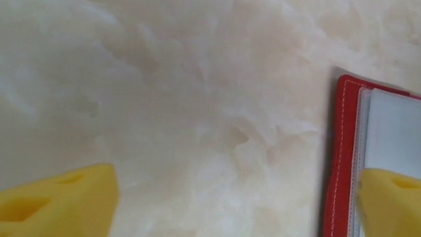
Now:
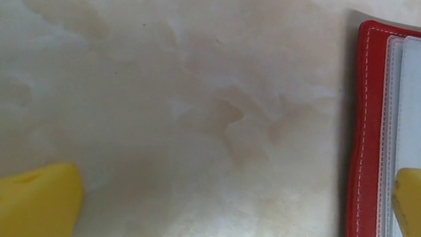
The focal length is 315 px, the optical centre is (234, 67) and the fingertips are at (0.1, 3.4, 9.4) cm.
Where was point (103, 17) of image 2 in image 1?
[153, 57]
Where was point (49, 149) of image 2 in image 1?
[105, 152]
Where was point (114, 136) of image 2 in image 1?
[153, 146]
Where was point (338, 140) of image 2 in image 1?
[319, 166]
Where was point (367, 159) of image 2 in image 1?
[341, 182]
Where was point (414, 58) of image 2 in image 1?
[379, 106]
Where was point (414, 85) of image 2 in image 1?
[378, 127]
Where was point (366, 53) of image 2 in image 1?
[343, 99]
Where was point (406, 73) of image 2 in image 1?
[372, 117]
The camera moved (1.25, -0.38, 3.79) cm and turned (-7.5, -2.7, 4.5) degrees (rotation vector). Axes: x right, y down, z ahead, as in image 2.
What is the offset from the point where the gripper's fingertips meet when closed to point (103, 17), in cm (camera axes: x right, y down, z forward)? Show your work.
Match in image 1: (153, 57)
Lens distortion: small
Without the rotation = (153, 57) rotated by (7.5, 2.7, -4.5) degrees = (166, 22)
Parallax in x = 166 - 103 = 63 px
Pixels from centre = 166 - 234 = -68 px
Depth = (focal length × move right - pixels from centre × move ahead) / parallax = (315 × 1.25 - (-68) × 3.79) / 63 = (393.75 - (-257.72)) / 63 = 651.47 / 63 = 10.3 cm
Right of the camera = (x - centre x) × depth / focal length = (103 - 234) × 10.3 / 315 = -4.3 cm
Down from the camera = (y - centre y) × depth / focal length = (17 - 67) × 10.3 / 315 = -1.6 cm
From the fingertips = (right, down, depth) - fingertips = (-4.3, -1.6, 10.3) - (0.1, 3.4, 9.4) = (-4.4, -5.0, 0.9) cm
Between the fingers? no
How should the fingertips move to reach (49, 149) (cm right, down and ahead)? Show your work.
Match in image 1: (105, 152)
Lens distortion: small
Without the rotation = (105, 152) rotated by (7.5, 2.7, -4.5) degrees = (130, 117)
Parallax in x = 130 - 49 = 81 px
Pixels from centre = 130 - 234 = -104 px
Depth = (focal length × move right - pixels from centre × move ahead) / parallax = (315 × 1.25 - (-104) × 3.79) / 81 = (393.75 - (-394.16)) / 81 = 787.91 / 81 = 9.7 cm
Right of the camera = (x - centre x) × depth / focal length = (49 - 234) × 9.7 / 315 = -5.7 cm
Down from the camera = (y - centre y) × depth / focal length = (149 - 67) × 9.7 / 315 = 2.5 cm
From the fingertips = (right, down, depth) - fingertips = (-5.7, 2.5, 9.7) - (0.1, 3.4, 9.4) = (-5.8, -0.9, 0.3) cm
Between the fingers? no
